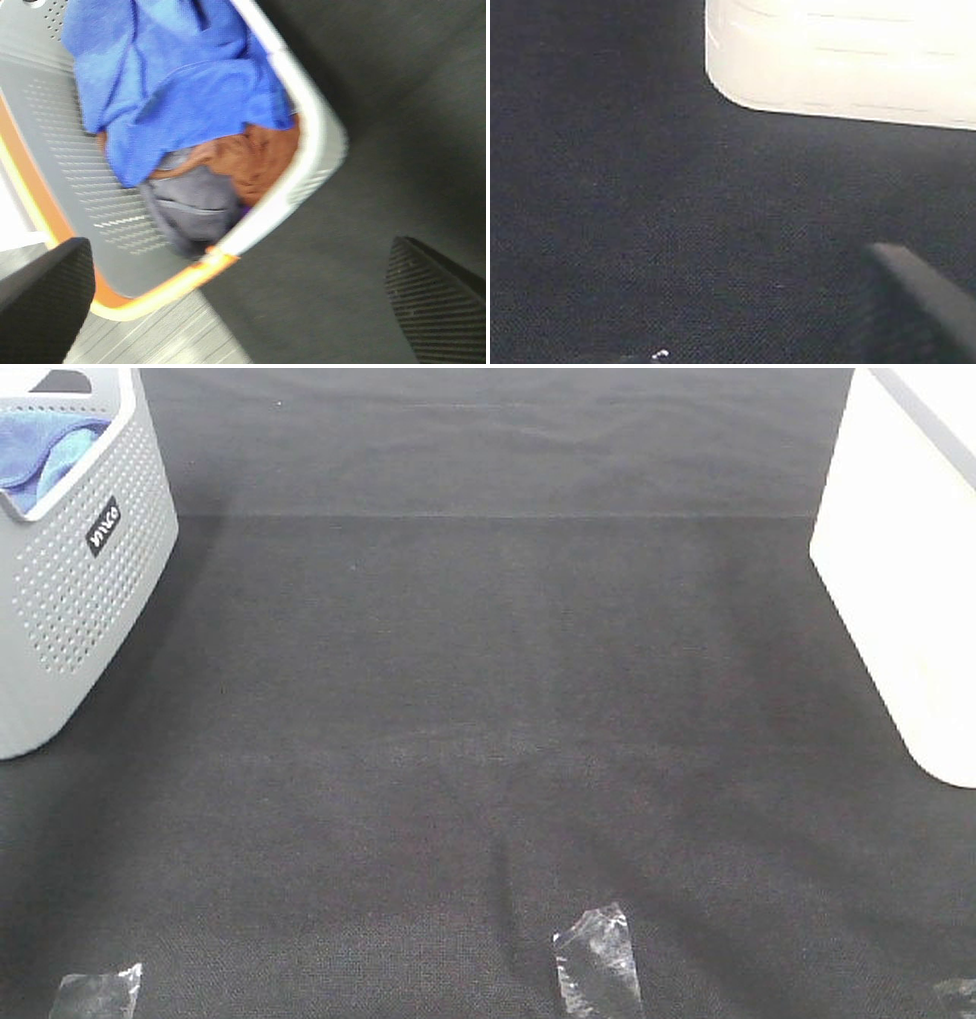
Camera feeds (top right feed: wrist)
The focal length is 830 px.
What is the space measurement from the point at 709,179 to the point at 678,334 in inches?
3.23

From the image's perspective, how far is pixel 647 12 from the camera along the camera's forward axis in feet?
1.563

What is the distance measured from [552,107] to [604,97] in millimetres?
28

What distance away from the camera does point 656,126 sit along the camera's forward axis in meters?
0.431

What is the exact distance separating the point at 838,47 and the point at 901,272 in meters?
0.294

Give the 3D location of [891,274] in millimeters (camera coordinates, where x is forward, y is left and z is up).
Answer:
(112, -20, -12)

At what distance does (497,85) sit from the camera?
43.5 cm

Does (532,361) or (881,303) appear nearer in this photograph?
(881,303)

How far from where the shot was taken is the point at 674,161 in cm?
42.1

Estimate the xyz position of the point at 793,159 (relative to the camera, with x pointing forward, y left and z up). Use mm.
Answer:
(430, -30, 12)

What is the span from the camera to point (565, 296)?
1.228ft

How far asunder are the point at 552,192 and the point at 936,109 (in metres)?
0.197

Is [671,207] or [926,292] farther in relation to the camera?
[671,207]

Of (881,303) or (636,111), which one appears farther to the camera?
(636,111)

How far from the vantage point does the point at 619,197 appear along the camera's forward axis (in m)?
0.405

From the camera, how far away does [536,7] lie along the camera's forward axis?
469 mm

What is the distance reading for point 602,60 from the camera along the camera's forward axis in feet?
1.484

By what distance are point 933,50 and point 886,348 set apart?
11.71 inches

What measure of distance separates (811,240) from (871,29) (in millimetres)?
103

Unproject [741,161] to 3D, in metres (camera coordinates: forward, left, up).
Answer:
(0.426, -0.004, 0.011)

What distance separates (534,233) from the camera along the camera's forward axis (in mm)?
390
